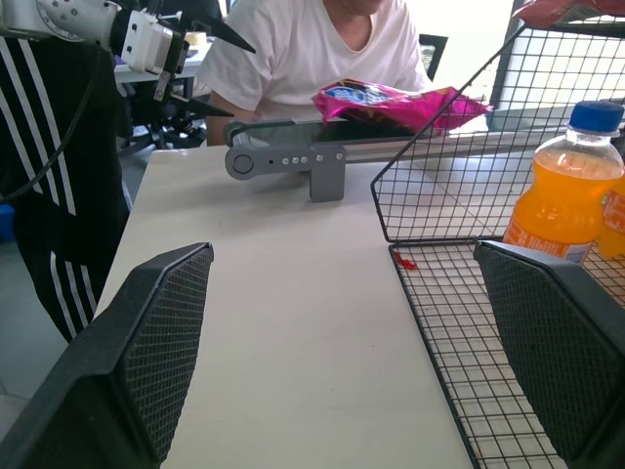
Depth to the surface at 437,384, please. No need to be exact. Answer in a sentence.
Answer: From the lens, the surface at 437,384 is about 0.26 meters away.
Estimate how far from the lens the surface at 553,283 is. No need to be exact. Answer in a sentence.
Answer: From the viewpoint of this photo, the surface at 553,283 is 0.07 meters away.
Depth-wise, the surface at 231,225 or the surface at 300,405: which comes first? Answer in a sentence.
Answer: Comparing how far the surface at 231,225 and the surface at 300,405 are from the camera, the nearer is the surface at 300,405.
